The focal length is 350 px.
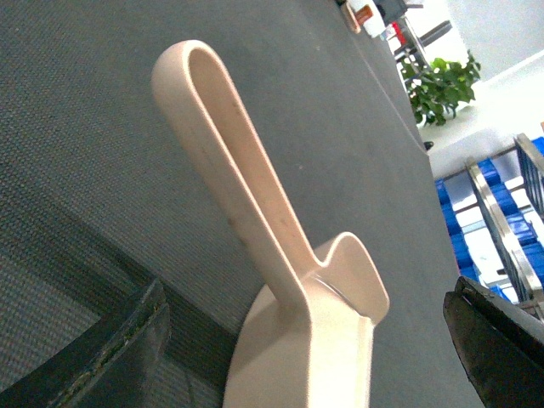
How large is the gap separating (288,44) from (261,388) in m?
0.51

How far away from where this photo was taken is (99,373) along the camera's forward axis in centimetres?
6.9

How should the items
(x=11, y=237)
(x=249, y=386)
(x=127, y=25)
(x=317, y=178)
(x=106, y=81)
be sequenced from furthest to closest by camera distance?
1. (x=317, y=178)
2. (x=127, y=25)
3. (x=106, y=81)
4. (x=249, y=386)
5. (x=11, y=237)

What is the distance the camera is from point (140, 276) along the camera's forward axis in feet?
0.55

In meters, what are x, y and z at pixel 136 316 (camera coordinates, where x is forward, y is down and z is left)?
(0.085, 0.027, 0.036)

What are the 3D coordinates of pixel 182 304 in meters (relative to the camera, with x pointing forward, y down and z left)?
(0.182, 0.051, 0.052)

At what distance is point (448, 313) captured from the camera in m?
0.10

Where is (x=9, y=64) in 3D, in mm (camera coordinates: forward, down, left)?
(161, -69, 129)

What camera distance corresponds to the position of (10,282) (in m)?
0.13

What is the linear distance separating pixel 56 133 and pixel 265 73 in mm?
292

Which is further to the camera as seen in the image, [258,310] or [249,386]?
[258,310]

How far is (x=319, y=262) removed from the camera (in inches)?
7.31

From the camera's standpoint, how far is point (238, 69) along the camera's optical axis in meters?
0.35

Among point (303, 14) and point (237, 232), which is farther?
point (303, 14)

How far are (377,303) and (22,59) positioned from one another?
1.039 ft

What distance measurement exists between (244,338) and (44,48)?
19.2 cm

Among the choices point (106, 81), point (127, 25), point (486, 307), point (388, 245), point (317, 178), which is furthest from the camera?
point (388, 245)

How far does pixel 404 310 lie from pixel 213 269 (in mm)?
324

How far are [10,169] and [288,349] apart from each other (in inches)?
5.70

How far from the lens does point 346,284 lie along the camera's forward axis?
1.016 ft

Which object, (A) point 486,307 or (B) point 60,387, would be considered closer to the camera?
(B) point 60,387

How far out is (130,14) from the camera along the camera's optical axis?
250 mm

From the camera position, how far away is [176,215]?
20.4 cm
